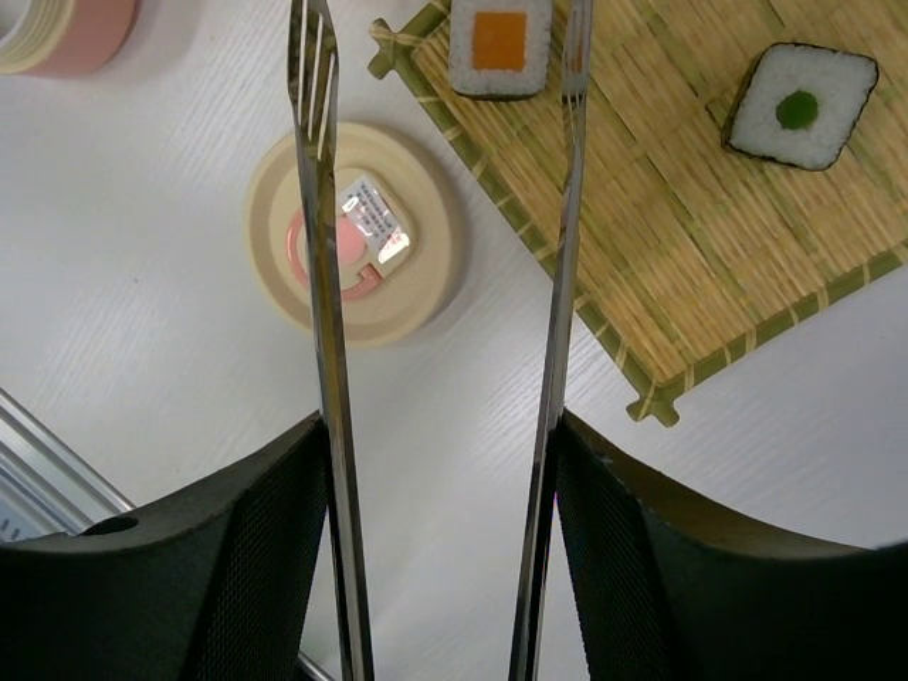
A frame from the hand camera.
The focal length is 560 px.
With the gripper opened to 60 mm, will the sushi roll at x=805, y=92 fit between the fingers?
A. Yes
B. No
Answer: A
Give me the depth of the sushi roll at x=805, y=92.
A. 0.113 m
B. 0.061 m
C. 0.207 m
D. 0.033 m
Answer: C
